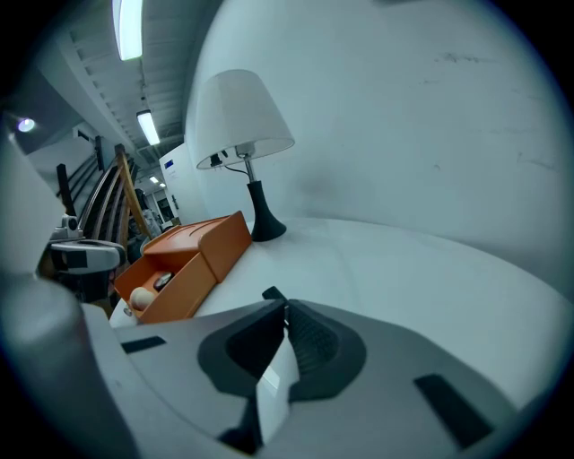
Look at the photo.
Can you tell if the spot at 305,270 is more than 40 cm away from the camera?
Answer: no
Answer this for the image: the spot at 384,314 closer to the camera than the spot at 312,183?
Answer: yes
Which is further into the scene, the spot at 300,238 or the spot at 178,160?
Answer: the spot at 178,160
